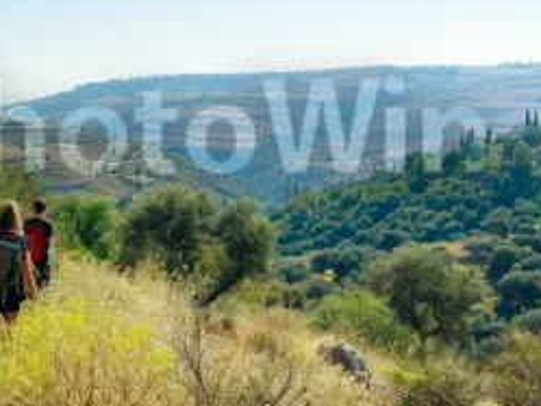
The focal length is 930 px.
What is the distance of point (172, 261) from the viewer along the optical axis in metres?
33.7

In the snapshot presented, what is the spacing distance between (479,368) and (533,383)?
1.66 m

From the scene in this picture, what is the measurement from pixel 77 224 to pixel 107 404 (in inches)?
1160

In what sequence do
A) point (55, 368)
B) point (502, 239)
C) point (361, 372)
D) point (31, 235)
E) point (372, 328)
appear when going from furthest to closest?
point (502, 239), point (372, 328), point (361, 372), point (31, 235), point (55, 368)

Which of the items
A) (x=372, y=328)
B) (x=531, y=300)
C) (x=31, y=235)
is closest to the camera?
(x=31, y=235)

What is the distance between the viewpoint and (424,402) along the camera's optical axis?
9.60 m

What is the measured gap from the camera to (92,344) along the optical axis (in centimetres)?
579

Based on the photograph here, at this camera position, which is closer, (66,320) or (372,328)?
(66,320)

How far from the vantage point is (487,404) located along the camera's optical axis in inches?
316

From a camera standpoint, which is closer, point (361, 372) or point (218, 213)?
point (361, 372)

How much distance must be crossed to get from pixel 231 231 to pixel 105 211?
5.00 meters

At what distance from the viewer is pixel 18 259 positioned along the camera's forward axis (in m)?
8.82

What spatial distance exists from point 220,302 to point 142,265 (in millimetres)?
5738

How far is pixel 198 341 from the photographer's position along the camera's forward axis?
6.10 metres

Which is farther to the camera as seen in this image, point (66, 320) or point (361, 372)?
point (361, 372)

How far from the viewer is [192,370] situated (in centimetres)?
617

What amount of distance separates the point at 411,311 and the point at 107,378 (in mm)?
31529

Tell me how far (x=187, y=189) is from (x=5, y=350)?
1200 inches

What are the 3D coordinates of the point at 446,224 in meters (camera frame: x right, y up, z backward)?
(14.66, -1.73, -80.29)

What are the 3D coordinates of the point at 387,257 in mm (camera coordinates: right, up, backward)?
(4982, -2291, -40978)

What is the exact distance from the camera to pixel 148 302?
13644mm

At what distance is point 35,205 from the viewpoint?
11.1 meters

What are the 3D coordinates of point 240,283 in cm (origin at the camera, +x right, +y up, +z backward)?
(-116, -294, -3473)
